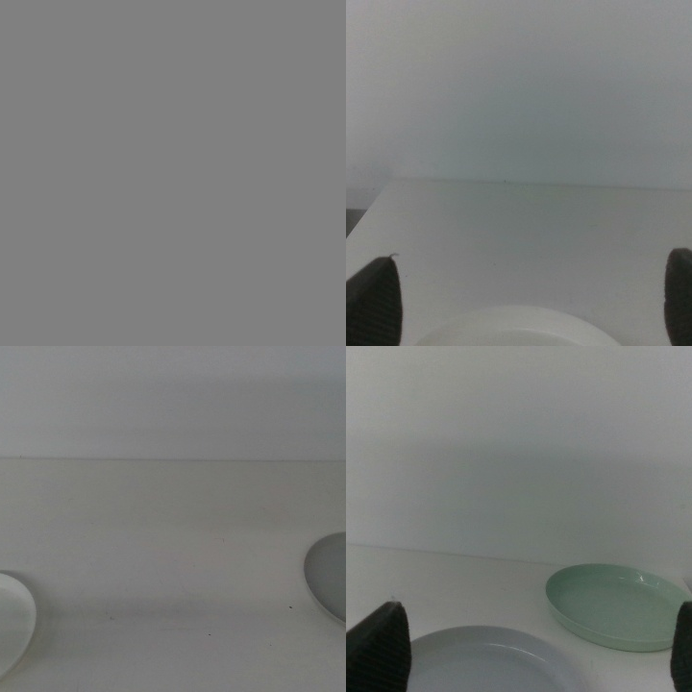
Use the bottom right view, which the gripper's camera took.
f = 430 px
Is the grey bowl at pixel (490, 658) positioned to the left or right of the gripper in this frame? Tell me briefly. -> My answer: left.
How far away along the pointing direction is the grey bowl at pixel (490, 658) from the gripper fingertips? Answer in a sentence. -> It's 25.7 centimeters.
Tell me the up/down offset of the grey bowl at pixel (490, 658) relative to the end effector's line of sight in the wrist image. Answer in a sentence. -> I'd say 21.0 centimeters down.
